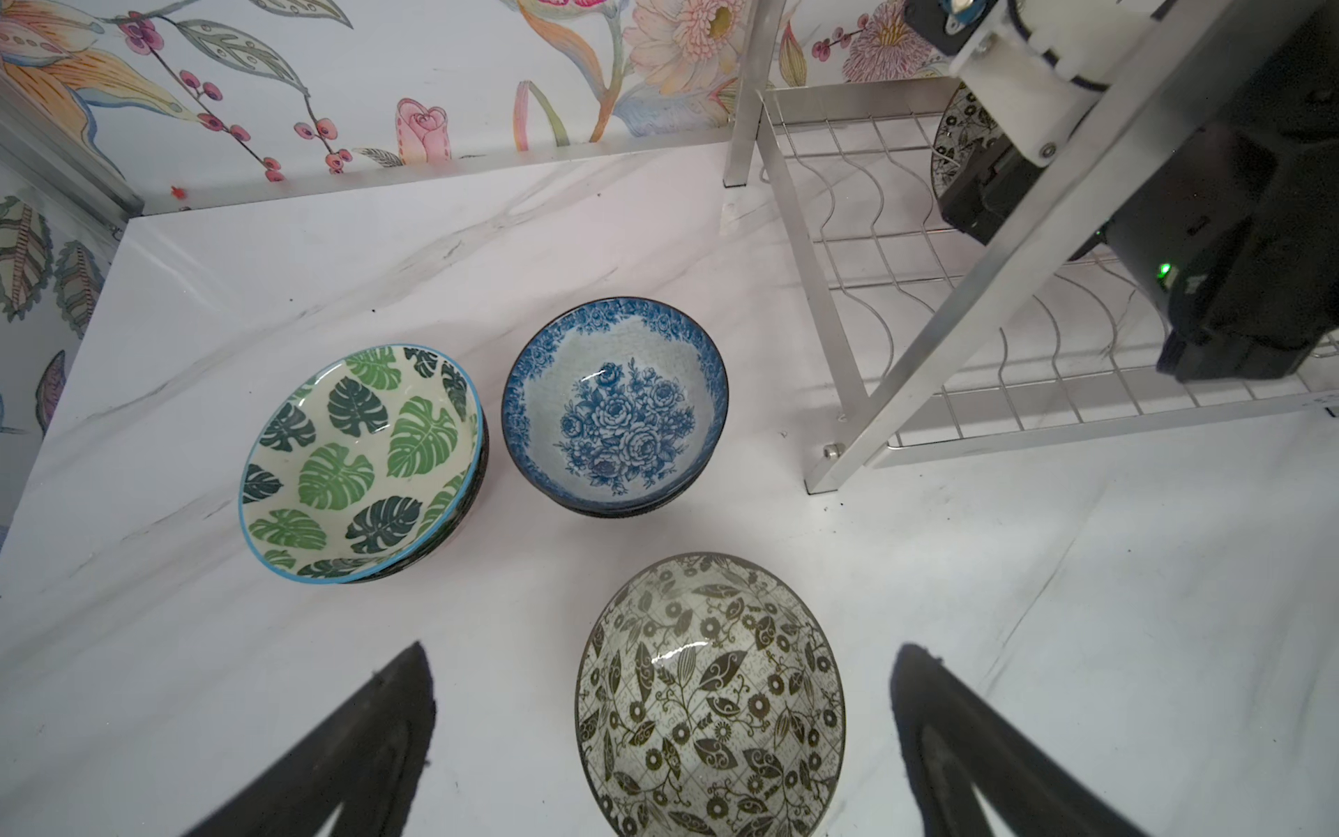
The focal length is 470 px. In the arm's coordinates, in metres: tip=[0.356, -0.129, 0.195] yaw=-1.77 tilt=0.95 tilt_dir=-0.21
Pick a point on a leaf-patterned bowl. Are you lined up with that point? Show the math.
Leaf-patterned bowl: pixel (708, 684)
Going straight down, the gripper lands at: (658, 669)
Error right in the picture ≈ 0.026 m
Error up in the picture ≈ -0.006 m
Picture right, in the arm's axes = (cos(yaw), sin(yaw)) = (cos(-1.77), sin(-1.77)) = (-0.198, -0.980)
Picture up, in the arm's axes = (-sin(yaw), cos(yaw)) = (0.980, -0.198)
Move = error right * picture right + error up * picture up = 0.026 * (-0.198, -0.980) + (-0.006) * (0.980, -0.198) = (-0.011, -0.024) m
Target = tip + move = (0.356, -0.129) + (-0.011, -0.024) = (0.345, -0.153) m
Length of the move = sqrt((-0.011)^2 + (-0.024)^2) = 0.026 m
Lined up (within 0.02 m)? 0.026 >= 0.02, so no
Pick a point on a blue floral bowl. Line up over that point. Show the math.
Blue floral bowl: pixel (616, 396)
Going straight down, the gripper lands at: (658, 669)
Error right in the picture ≈ -0.026 m
Error up in the picture ≈ 0.141 m
Picture right, in the arm's axes = (cos(yaw), sin(yaw)) = (cos(-1.77), sin(-1.77)) = (-0.198, -0.980)
Picture up, in the arm's axes = (-sin(yaw), cos(yaw)) = (0.980, -0.198)
Move = error right * picture right + error up * picture up = -0.026 * (-0.198, -0.980) + 0.141 * (0.980, -0.198) = (0.143, -0.002) m
Target = tip + move = (0.356, -0.129) + (0.143, -0.002) = (0.499, -0.131) m
Length of the move = sqrt(0.143^2 + (-0.002)^2) = 0.143 m
Lined up before moving (within 0.02 m)? 0.143 >= 0.02, so no
